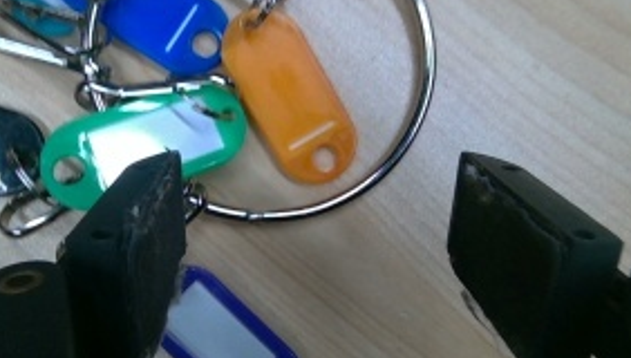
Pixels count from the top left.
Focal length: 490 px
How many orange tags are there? One orange tag
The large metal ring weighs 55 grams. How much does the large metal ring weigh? The large metal ring weighs 55 grams.
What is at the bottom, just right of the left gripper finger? A blue-framed key tag
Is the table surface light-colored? Yes, the table surface is a light wood color.
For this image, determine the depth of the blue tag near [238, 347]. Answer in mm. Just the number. 120
